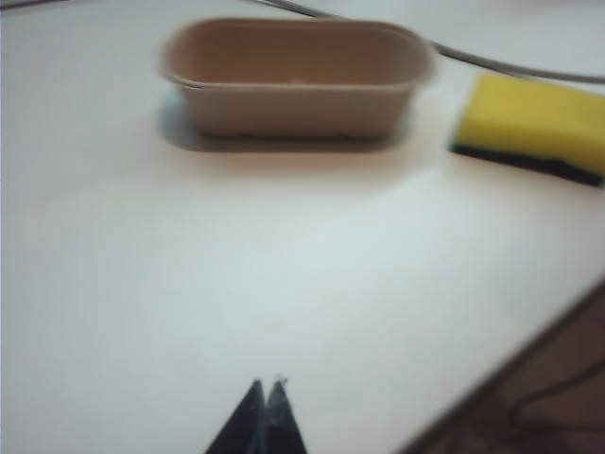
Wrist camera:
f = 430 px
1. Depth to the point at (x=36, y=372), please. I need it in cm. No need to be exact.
I'd estimate 18 centimetres.
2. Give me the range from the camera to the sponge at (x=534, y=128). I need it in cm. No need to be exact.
Roughly 27 centimetres.
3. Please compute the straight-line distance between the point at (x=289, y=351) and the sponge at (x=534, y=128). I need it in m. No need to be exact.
approx 0.21 metres
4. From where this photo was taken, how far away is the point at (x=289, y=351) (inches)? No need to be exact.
8 inches.
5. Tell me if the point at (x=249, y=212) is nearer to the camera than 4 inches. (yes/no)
No.
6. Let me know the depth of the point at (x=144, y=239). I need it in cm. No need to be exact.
Roughly 24 centimetres.
